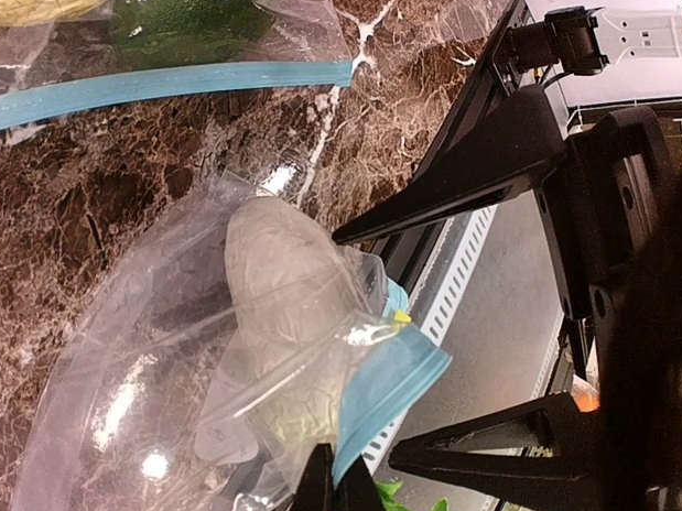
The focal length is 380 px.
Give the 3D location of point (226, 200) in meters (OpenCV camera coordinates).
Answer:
(-0.060, -0.029, 0.192)

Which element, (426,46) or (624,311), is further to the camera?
(426,46)

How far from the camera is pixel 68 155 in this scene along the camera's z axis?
136mm

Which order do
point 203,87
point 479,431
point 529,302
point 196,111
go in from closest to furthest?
point 479,431 → point 203,87 → point 196,111 → point 529,302

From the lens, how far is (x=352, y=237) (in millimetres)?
117

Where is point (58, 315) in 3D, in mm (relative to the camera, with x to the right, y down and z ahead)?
(-127, 27, 136)

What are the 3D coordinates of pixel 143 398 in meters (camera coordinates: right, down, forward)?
(-0.099, 0.072, 0.163)

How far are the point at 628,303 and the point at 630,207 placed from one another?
0.081ft

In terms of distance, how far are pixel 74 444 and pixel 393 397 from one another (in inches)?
6.38

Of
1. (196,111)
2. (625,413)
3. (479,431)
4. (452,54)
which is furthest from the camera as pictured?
(452,54)

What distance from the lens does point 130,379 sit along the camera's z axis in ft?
0.520

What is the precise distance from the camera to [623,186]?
0.077 meters

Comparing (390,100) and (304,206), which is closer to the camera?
(304,206)

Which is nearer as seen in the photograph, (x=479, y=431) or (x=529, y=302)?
(x=479, y=431)

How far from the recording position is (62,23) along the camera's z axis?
0.122 m

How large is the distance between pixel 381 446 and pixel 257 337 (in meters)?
0.214

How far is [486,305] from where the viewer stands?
0.391 m

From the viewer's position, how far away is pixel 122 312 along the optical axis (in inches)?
6.17

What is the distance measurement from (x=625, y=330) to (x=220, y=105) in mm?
201

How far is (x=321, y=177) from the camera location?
23.4 cm

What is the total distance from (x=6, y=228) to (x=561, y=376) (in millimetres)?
870

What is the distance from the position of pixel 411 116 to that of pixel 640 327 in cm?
26.1

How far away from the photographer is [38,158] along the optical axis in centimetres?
12.6
